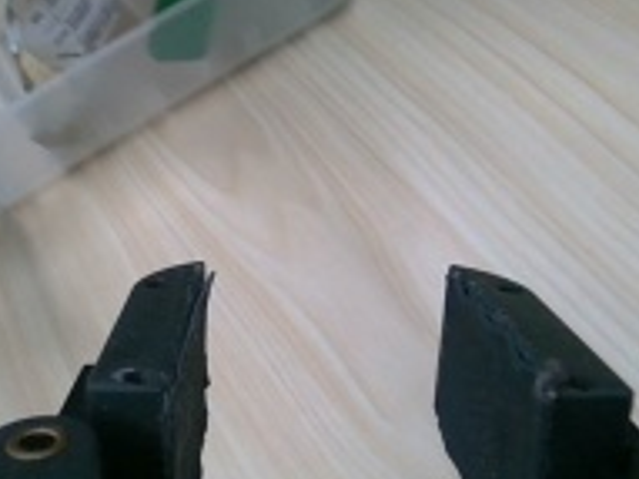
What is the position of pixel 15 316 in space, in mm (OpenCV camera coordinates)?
(-120, 30, 277)

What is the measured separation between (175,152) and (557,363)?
0.837ft

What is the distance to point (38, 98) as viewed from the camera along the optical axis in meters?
0.27

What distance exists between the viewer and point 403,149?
28.7 centimetres

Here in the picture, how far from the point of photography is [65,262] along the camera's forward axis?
0.29m

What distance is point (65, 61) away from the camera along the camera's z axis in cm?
28.3

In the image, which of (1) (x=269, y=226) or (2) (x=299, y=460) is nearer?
(2) (x=299, y=460)

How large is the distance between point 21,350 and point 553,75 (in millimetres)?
231

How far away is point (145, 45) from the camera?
282 mm

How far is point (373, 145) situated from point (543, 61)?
0.08m

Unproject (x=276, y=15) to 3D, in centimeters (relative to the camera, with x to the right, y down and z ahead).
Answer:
(-1.9, -9.6, 31.5)

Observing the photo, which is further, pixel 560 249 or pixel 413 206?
pixel 413 206

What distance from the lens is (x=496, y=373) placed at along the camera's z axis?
0.275ft

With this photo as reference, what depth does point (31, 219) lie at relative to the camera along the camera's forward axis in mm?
304

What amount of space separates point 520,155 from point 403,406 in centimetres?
10.6

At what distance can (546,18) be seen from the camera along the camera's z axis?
0.31m

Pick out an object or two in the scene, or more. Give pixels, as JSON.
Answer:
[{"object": "clear plastic bin", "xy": [45, 18]}]

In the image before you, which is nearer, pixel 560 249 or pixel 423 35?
pixel 560 249
